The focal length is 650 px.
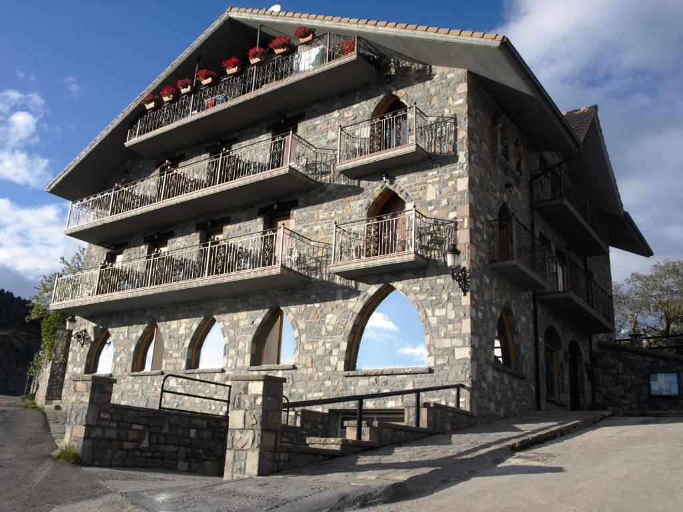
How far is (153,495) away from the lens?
7.48 metres

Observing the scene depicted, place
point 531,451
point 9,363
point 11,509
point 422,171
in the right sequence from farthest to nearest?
point 9,363 → point 422,171 → point 531,451 → point 11,509

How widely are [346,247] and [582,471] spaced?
7950mm

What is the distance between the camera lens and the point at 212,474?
11.8 meters

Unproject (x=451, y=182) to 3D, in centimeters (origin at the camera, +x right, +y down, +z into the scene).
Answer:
(240, -160, 1416)

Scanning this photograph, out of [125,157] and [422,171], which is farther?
[125,157]

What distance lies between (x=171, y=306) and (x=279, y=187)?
4726 millimetres

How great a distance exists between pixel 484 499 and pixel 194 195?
41.3 feet

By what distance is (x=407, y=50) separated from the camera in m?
15.5

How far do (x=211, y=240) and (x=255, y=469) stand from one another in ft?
34.4

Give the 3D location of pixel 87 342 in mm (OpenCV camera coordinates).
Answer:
(-7855, 2666, 20141)

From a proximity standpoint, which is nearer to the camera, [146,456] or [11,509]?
[11,509]

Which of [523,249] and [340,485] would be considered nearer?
[340,485]

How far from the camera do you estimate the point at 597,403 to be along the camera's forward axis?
65.1 ft

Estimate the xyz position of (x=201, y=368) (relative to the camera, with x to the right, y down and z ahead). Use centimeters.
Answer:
(-360, 290, 1683)

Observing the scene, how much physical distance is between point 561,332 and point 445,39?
28.7ft

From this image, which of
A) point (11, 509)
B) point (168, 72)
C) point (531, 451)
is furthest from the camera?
point (168, 72)

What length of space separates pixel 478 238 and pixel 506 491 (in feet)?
24.3

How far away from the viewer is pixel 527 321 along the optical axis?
15828mm

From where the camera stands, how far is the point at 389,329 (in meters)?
14.1

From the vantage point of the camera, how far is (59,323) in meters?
21.9

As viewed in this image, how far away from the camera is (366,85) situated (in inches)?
648

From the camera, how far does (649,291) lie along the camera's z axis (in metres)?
32.5
